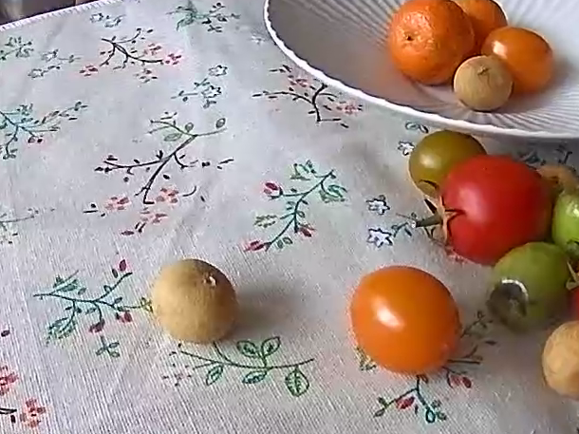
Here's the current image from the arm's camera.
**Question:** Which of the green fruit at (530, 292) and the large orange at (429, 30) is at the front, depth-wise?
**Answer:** the green fruit

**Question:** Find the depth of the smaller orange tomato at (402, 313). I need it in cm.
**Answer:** about 19.9 centimeters

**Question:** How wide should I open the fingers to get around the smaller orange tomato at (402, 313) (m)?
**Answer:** about 0.032 meters

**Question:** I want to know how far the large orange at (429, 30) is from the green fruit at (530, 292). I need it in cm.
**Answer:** about 14.8 centimeters

